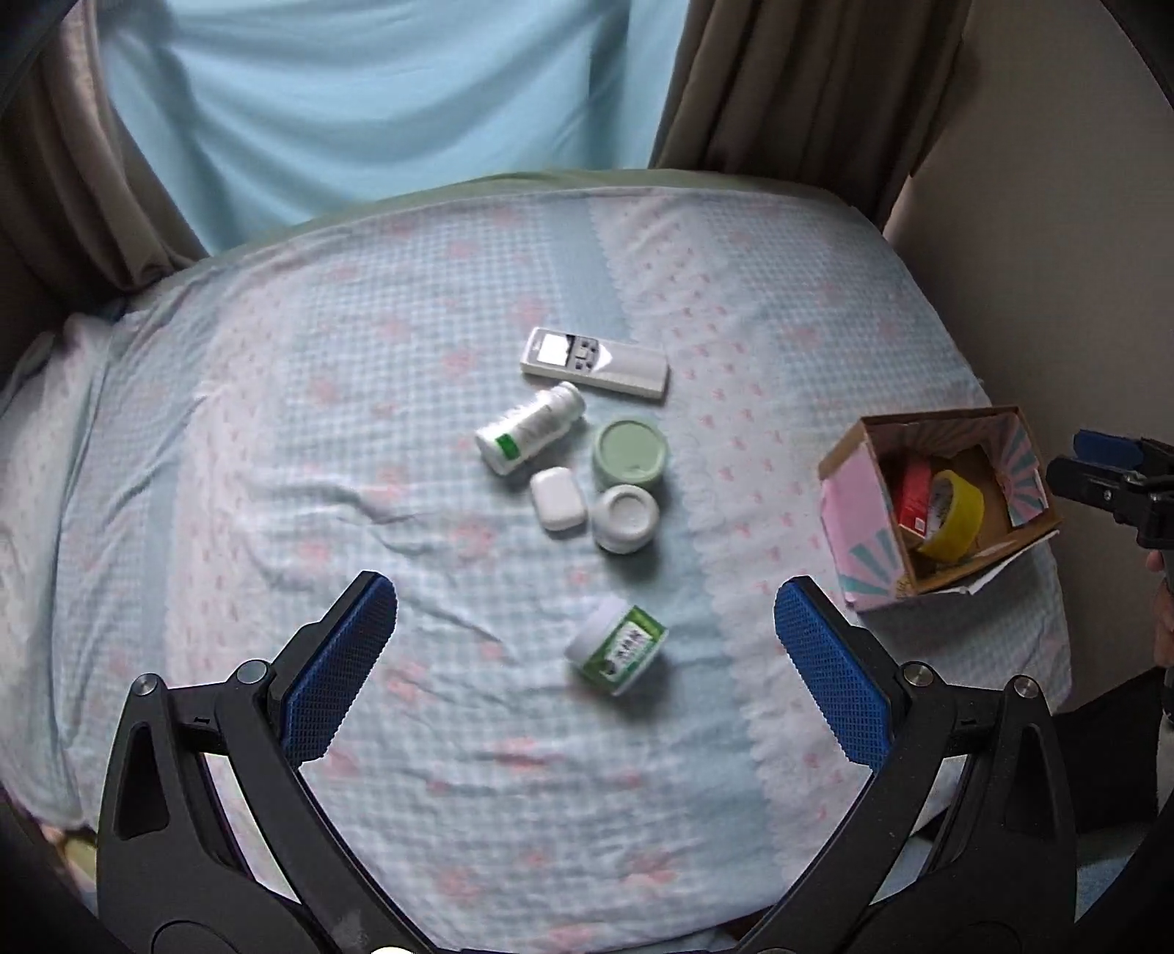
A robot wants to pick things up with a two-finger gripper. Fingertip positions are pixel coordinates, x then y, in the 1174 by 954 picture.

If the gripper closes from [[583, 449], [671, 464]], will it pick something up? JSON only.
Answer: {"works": true}

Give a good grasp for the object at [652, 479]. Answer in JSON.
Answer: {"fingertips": [[584, 481], [671, 481]]}

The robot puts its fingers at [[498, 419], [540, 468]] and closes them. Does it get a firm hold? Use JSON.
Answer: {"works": true}

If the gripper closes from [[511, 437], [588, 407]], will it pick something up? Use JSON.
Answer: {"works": false, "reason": "finger_hits_object"}

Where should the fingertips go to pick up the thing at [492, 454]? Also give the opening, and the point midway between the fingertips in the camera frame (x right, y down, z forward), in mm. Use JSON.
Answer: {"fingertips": [[506, 407], [579, 447]], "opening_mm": 86, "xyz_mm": [-46, -23, 441]}

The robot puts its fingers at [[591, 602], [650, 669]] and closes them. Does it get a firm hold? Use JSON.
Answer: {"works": true}

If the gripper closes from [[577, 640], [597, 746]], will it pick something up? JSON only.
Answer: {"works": false, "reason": "finger_hits_object"}

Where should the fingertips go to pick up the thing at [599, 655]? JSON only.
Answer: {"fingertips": [[575, 615], [652, 671]]}

